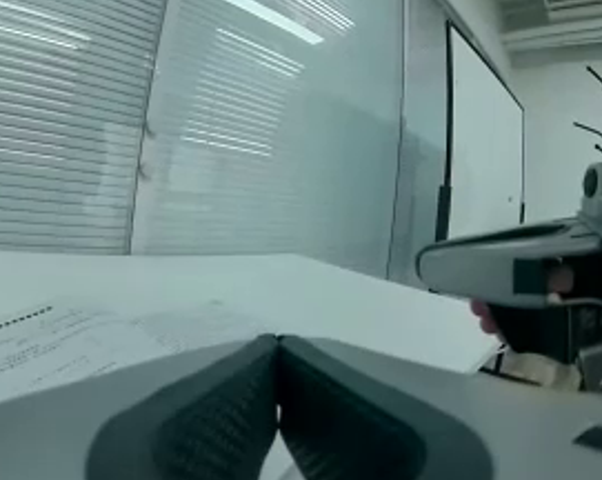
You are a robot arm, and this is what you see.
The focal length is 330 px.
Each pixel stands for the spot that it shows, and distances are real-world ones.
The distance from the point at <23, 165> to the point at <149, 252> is 32 centimetres.
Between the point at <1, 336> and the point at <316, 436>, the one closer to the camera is the point at <316, 436>.
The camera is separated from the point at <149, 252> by 72 centimetres.
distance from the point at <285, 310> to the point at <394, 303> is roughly 22 centimetres
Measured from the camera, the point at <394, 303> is 61 centimetres away.
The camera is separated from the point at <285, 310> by 50 centimetres.
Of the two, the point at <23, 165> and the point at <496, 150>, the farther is the point at <496, 150>.
